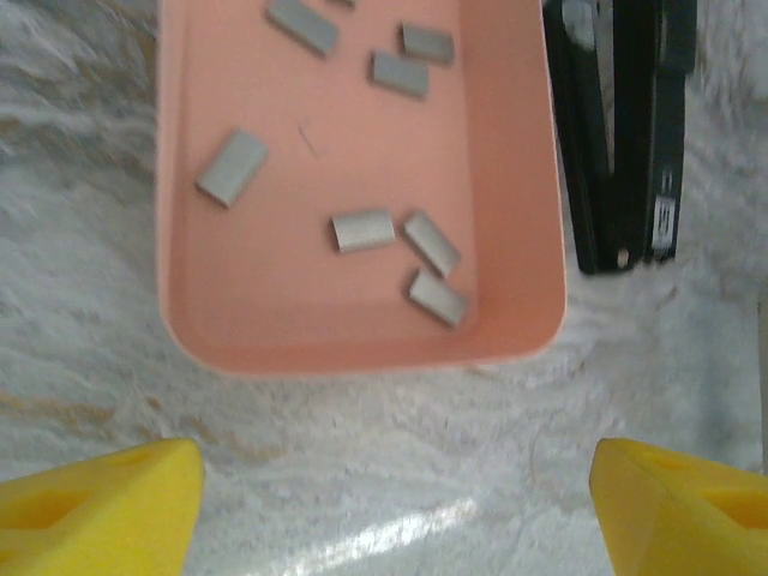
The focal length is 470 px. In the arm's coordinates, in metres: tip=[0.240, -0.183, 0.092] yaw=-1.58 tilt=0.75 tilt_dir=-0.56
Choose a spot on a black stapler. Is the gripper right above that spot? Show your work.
Black stapler: pixel (622, 54)
Where the gripper would land: (295, 425)
Offset right in the picture ≈ 0.131 m
Offset up in the picture ≈ 0.157 m
Picture right, in the arm's axes = (cos(yaw), sin(yaw)) = (cos(-1.58), sin(-1.58)) = (-0.009, -1.000)
Picture up, in the arm's axes = (-sin(yaw), cos(yaw)) = (1.000, -0.009)
Move = offset right * picture right + offset up * picture up = 0.131 * (-0.009, -1.000) + 0.157 * (1.000, -0.009) = (0.156, -0.132) m
New position = tip + move = (0.240, -0.183) + (0.156, -0.132) = (0.396, -0.315) m
Length of the move = sqrt(0.156^2 + (-0.132)^2) = 0.204 m
Lined up (within 0.02 m)? 0.204 >= 0.02, so no
